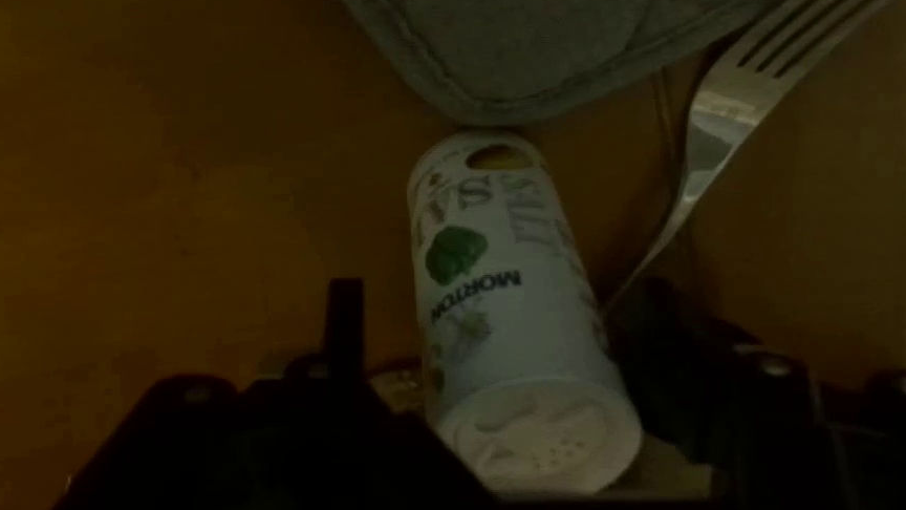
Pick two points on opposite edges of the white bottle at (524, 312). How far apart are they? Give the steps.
Physical size: about 3.9 cm
Edge pixels: (423, 350), (590, 289)
Size in pixels = sqrt((590 - 423)^2 + (350 - 289)^2) = 178 px
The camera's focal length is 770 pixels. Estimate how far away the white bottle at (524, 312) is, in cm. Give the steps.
Distance = focal length * physical size / size in pixels = 770 * 3.9 / 178 = 16.9 cm
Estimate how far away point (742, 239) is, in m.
0.240
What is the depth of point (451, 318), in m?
0.161
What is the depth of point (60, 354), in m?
0.263
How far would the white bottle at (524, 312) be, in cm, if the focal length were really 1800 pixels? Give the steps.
Distance = focal length * physical size / size in pixels = 1800 * 3.9 / 178 = 39.4 cm
